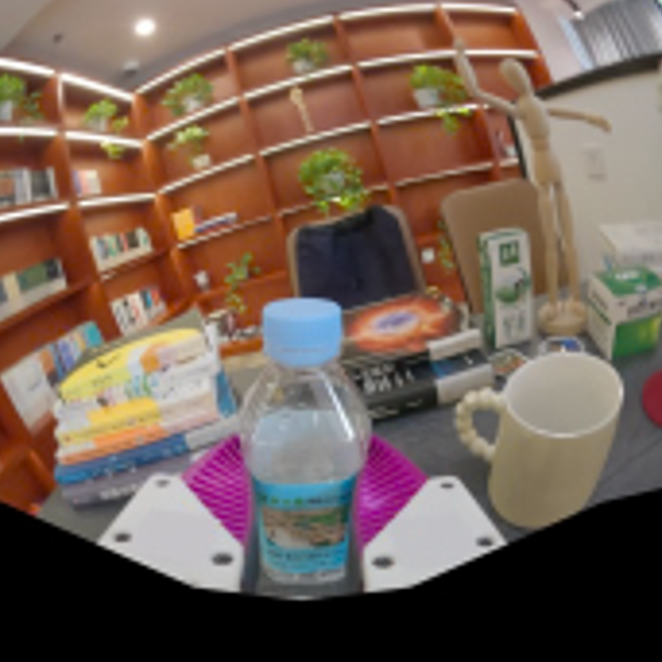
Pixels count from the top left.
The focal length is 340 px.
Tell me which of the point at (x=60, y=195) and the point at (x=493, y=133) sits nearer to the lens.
the point at (x=60, y=195)
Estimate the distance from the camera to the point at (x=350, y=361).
0.35 m
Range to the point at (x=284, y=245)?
2.30 m
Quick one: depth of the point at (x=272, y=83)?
1.75 m
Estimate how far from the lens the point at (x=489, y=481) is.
0.20 m
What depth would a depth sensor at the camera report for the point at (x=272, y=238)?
2.35 m
